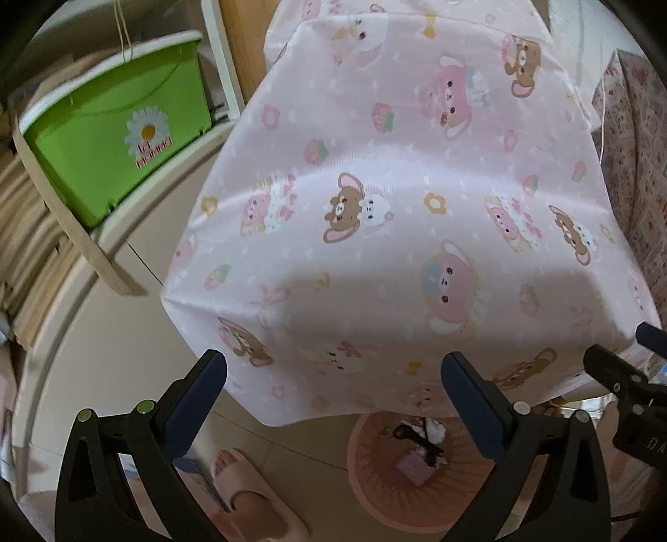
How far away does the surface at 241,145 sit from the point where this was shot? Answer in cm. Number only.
23.4

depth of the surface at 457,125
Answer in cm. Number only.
21.5

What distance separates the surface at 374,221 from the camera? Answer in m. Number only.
0.236

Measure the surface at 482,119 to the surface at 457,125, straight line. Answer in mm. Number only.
32

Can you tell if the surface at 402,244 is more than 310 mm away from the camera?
Nope.

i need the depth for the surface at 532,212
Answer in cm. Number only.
22.2

